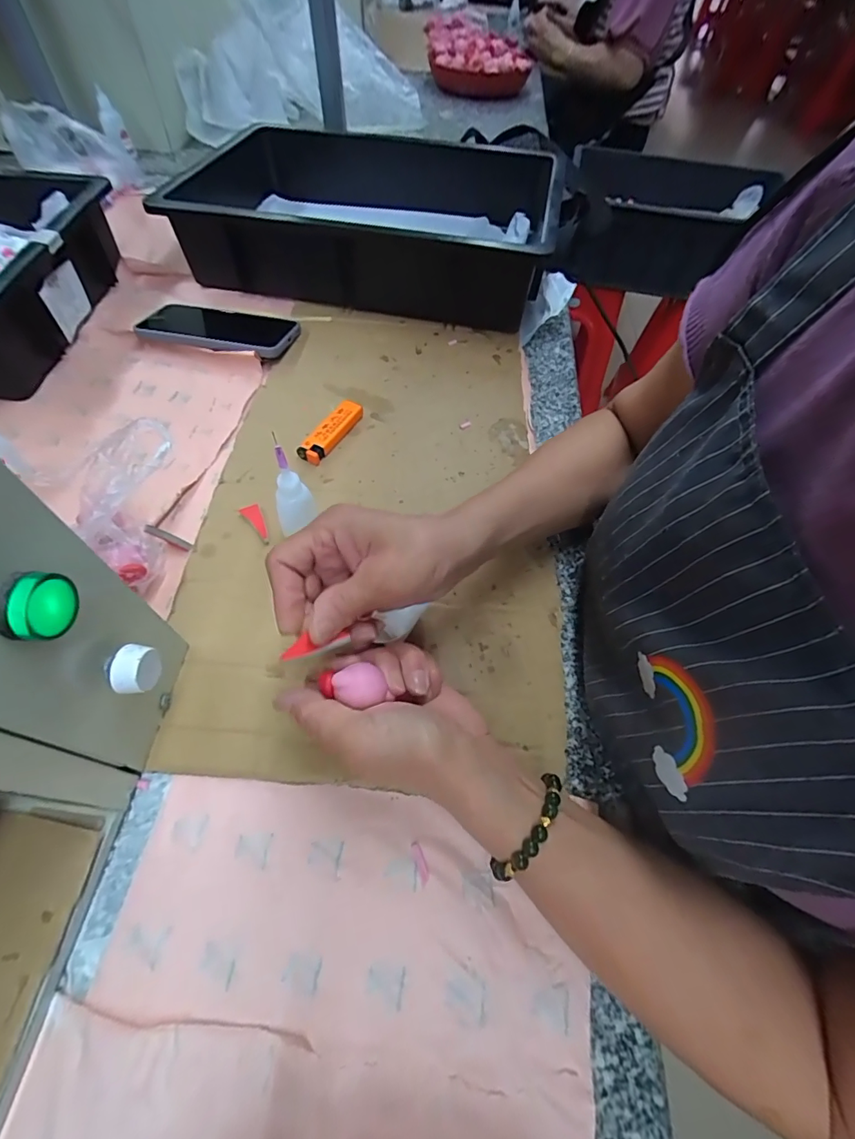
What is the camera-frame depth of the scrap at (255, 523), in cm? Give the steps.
Edge pixels: (240, 508), (268, 541)
Physical span across the view ~ 3.5 cm
Apparent span = sqrt((268 - 240)**2 + (541 - 508)**2) = 43 px
Focal length ~ 460 px
Distance from the camera = focal length * physical span / apparent span = 460 * 3.5 / 43 = 37.4 cm
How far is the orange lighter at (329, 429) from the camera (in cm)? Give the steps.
Edge pixels: (357, 403), (303, 460)
Physical span across the view ~ 7.5 cm
Apparent span = sqrt((357 - 303)**2 + (460 - 403)**2) = 79 px
Distance from the camera = focal length * physical span / apparent span = 460 * 7.5 / 79 = 43.7 cm
